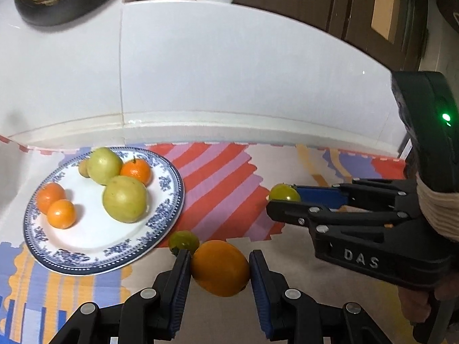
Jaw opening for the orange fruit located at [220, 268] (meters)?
0.034 meters.
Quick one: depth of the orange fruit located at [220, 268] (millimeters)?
105 millimeters.
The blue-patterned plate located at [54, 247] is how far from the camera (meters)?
0.162 meters.
